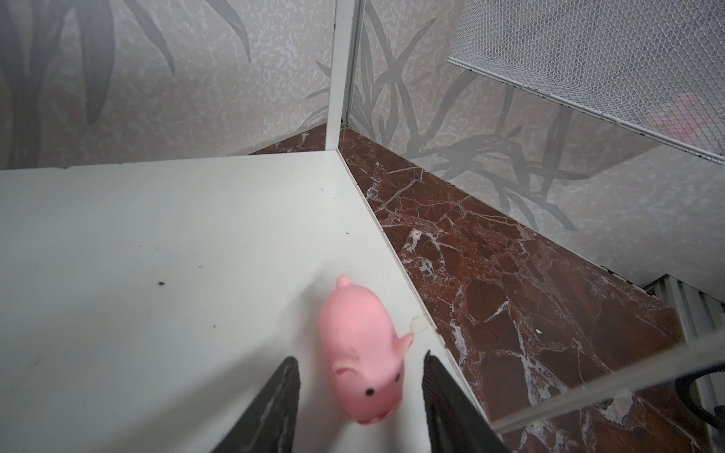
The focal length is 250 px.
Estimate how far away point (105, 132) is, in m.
0.332
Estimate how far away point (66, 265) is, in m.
0.118
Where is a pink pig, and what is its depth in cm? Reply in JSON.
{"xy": [361, 353], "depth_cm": 8.9}
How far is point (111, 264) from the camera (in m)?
0.122
